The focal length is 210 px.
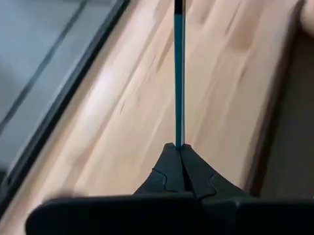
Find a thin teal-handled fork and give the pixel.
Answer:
(178, 72)

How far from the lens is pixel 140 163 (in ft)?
1.056

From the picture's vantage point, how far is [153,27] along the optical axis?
0.423 meters

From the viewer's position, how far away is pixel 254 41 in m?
0.351

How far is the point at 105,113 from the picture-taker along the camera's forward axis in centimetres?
37.3

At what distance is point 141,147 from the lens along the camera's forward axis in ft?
1.088

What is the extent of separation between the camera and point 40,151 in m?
0.378

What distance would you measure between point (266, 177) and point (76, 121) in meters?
0.316

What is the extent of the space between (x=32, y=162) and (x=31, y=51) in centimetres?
190.7

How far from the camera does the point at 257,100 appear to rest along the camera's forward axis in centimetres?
31.0

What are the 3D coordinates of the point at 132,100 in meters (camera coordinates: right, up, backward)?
(-0.042, 0.029, -0.369)

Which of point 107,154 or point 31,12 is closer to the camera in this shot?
point 107,154

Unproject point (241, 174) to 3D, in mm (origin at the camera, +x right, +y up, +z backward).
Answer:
(113, -76, -277)

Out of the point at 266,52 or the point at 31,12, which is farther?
the point at 31,12

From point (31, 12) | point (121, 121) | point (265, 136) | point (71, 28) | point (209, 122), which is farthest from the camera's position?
point (31, 12)

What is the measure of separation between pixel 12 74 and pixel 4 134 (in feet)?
1.867

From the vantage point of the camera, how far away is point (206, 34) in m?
0.383

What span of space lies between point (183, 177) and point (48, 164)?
0.356 meters
